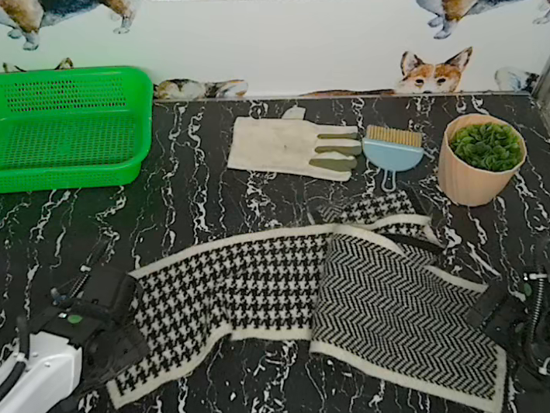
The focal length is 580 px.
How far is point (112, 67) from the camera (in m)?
1.187
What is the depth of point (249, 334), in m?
0.910
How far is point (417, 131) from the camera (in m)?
1.187
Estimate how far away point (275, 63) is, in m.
1.230
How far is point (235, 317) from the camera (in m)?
0.926
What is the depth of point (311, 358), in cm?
88.1
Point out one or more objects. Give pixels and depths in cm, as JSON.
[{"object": "green plastic basket", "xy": [3, 130], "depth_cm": 118.5}]
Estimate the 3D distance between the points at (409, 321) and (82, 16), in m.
0.803
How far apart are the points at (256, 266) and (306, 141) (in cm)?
30.5
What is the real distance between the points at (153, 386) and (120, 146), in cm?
48.3
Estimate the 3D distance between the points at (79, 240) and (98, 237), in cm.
3.4
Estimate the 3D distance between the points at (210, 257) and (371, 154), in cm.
38.8
